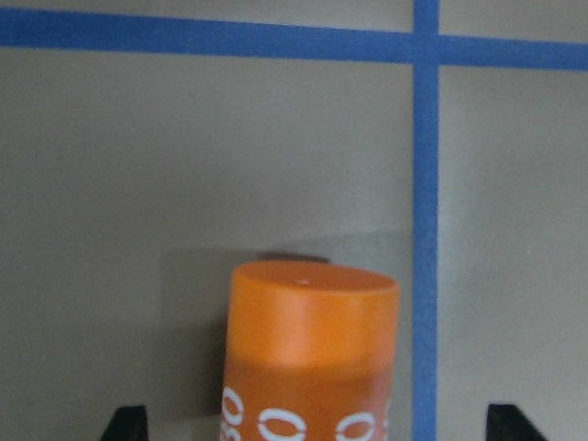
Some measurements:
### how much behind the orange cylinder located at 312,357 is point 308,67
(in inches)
1.3 in.

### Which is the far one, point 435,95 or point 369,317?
Point 435,95.

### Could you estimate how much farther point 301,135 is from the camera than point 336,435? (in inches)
1.2 in.

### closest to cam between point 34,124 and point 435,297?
Point 34,124.

